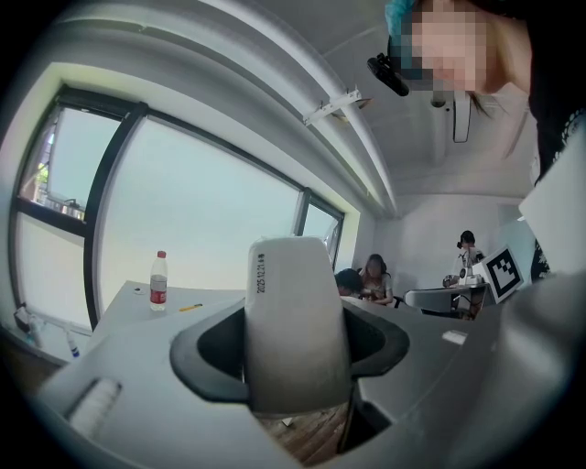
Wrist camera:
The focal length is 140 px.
Q1. Estimate depth: the spot at pixel 284,225. I need it in cm. Use a full sentence.
A1. The spot at pixel 284,225 lies at roughly 149 centimeters from the camera.

Q2. Depth reading at the packet at 297,322? I need it in cm. Use a full sentence.
A2. The packet at 297,322 has a depth from the camera of 8 centimeters.

